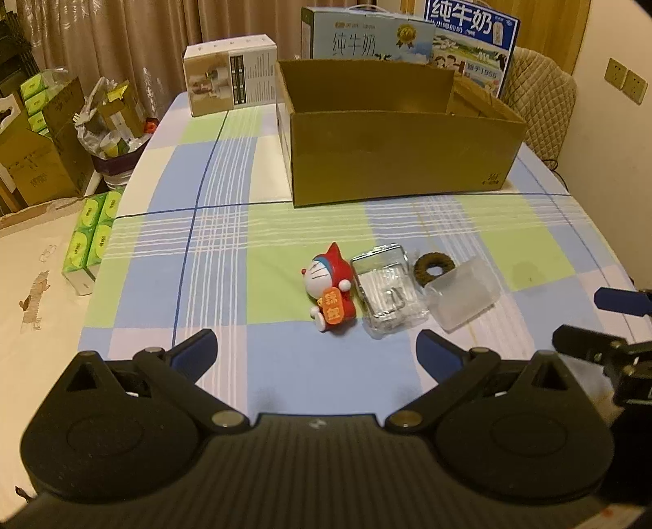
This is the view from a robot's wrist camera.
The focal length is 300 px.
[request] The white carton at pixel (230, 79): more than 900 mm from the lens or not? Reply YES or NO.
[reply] NO
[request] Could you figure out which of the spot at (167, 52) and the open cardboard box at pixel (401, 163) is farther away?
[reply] spot at (167, 52)
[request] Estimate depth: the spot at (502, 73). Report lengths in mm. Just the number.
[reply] 519
